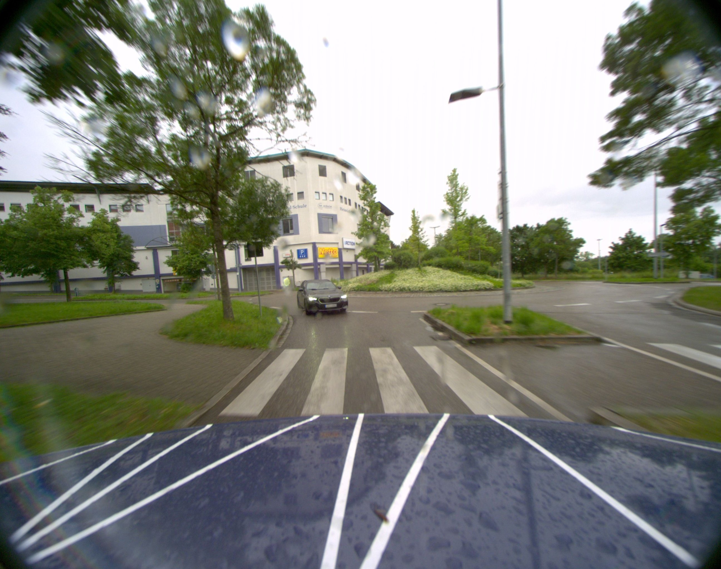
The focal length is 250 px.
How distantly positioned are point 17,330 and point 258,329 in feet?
27.7

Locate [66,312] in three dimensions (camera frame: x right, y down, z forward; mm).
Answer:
(-12630, 1095, 10805)

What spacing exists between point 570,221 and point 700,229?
11.2m

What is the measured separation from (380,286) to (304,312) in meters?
7.56

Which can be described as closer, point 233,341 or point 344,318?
point 233,341

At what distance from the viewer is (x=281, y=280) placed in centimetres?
4485

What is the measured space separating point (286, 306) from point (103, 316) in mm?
8062

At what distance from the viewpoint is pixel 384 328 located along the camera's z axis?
802 centimetres

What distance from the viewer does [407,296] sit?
15774mm

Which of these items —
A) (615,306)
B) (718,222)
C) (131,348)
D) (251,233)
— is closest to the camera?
(131,348)

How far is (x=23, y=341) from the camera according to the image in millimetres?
6865

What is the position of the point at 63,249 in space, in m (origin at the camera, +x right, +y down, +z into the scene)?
(-23.94, -3.01, 20.32)

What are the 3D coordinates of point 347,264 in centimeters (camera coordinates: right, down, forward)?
(-277, -439, 4783)

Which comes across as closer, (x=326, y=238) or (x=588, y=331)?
(x=588, y=331)

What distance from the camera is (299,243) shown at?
4362 cm

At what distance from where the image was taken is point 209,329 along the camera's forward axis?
7.65 m

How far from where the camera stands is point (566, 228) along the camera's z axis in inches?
1484

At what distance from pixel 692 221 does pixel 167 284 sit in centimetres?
7339

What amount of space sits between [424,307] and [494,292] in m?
7.19

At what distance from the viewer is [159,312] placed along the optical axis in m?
13.3

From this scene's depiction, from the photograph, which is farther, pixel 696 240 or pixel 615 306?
pixel 696 240

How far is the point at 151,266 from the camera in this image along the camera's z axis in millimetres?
44584

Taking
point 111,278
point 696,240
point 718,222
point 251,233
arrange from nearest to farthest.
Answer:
1. point 251,233
2. point 718,222
3. point 696,240
4. point 111,278
